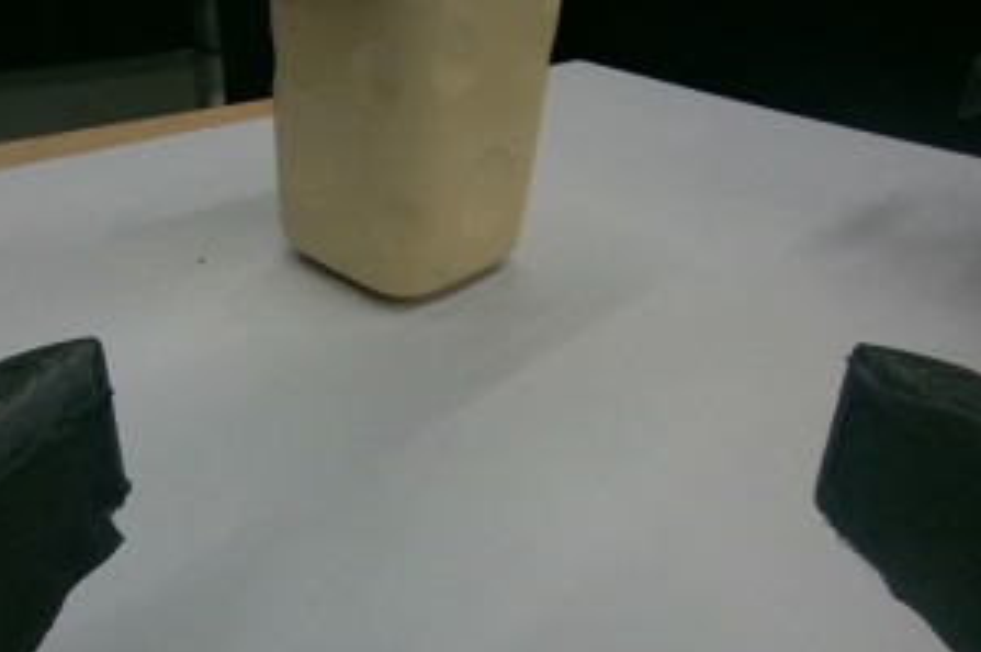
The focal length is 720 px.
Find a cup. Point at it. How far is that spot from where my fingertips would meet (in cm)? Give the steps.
Where the fingertips would meet: pixel (482, 436), depth ≈ 11.2 cm
Cup: pixel (413, 139), depth ≈ 23.1 cm
Forward = object depth - fingertip depth = 23.1 - 11.2 = 11.9 cm
Right of the fingertips ≈ -1.1 cm
Down from the fingertips ≈ -8.9 cm
Total distance = √(forward² + right² + down²) = √(11.9² + (-1.1)² + (-8.9)²) = 14.9 cm
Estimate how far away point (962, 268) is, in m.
0.349
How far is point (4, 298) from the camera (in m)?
0.258
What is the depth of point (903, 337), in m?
0.286
